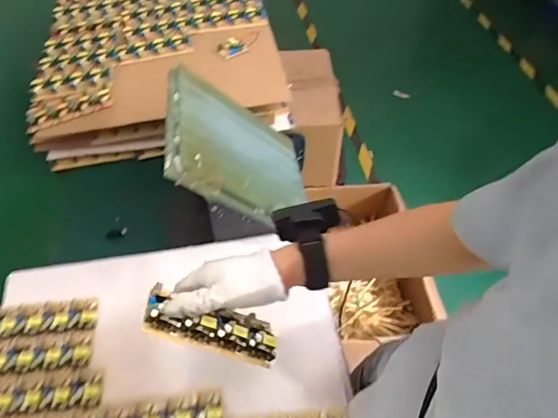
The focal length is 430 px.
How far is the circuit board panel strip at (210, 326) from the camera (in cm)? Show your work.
Endpoints: (146, 304), (276, 347)
True size ≈ 13.3 cm
Apparent size = √((276 - 146)² + (347 - 304)²) = 137 px
Depth = focal length × true size / apparent size = 430 × 13.3 / 137 = 41.7 cm
